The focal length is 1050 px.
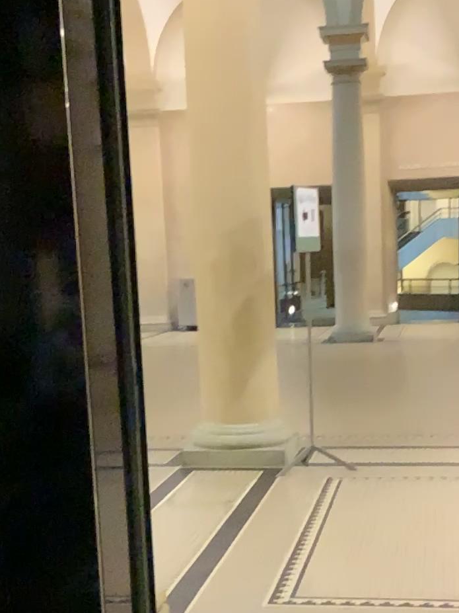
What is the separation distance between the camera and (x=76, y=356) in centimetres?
262

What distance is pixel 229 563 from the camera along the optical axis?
15.2 ft

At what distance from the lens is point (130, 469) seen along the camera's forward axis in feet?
9.30

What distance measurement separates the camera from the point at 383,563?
4525mm
